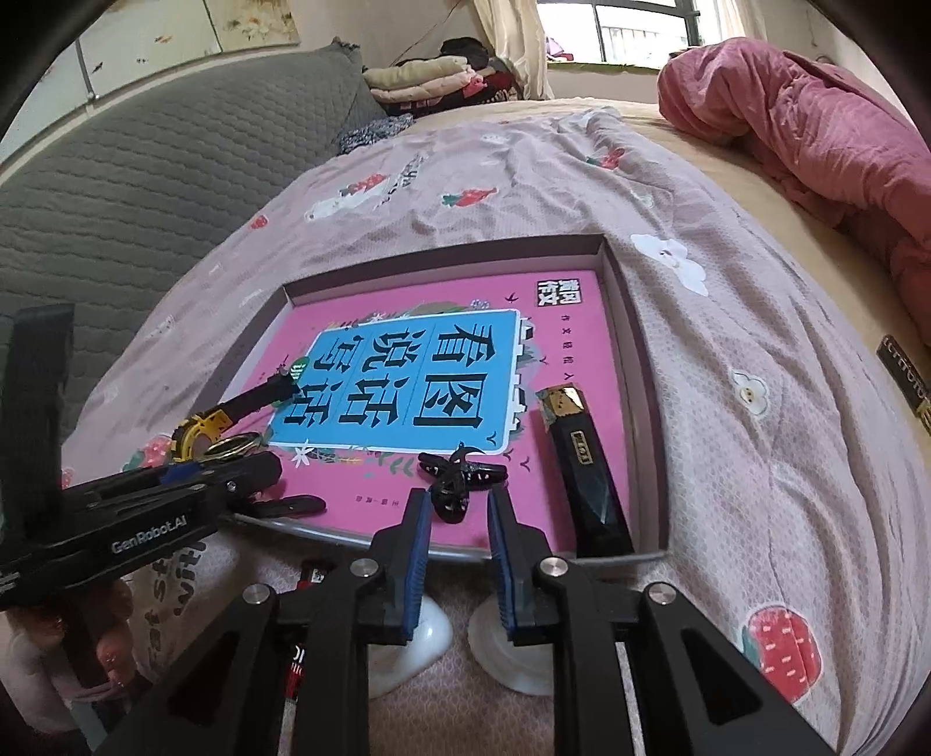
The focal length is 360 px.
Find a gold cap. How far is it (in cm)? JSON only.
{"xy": [564, 400], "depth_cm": 15.6}
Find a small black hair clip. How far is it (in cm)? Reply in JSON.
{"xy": [457, 480], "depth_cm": 15.6}
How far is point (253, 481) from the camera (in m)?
0.16
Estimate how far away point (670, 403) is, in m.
0.16
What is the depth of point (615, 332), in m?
0.20
